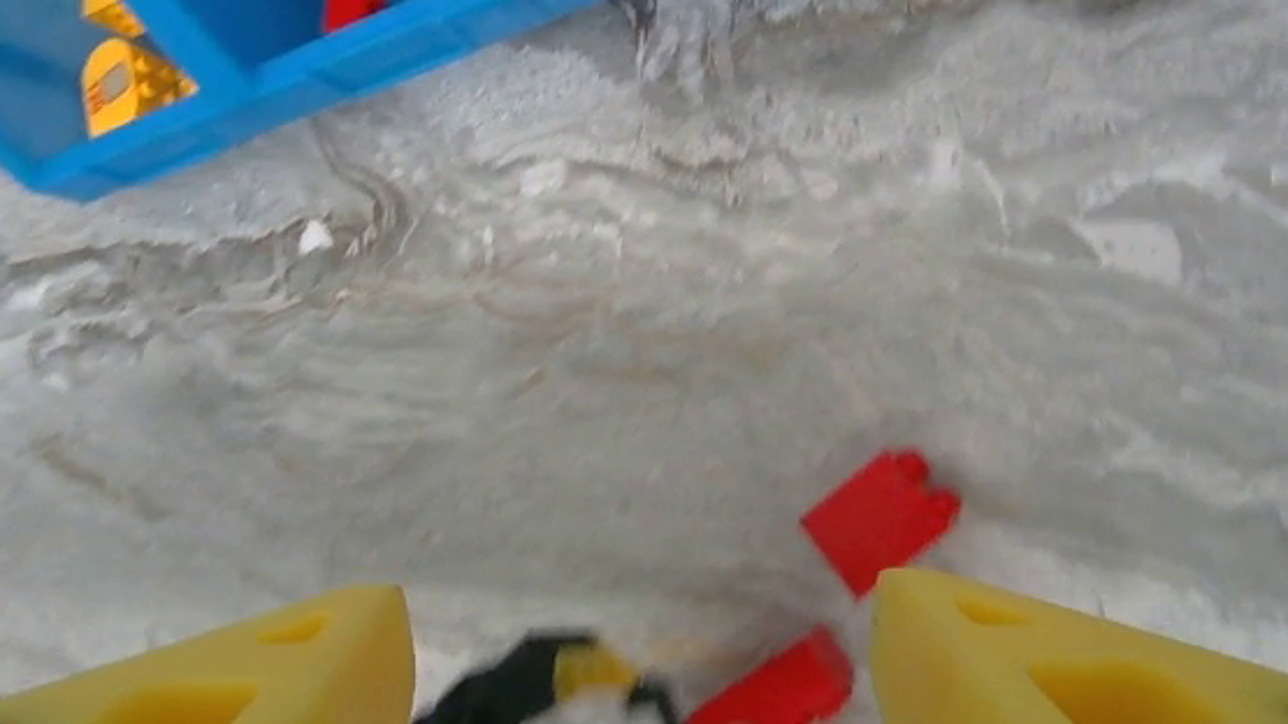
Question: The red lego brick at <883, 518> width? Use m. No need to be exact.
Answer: about 0.04 metres

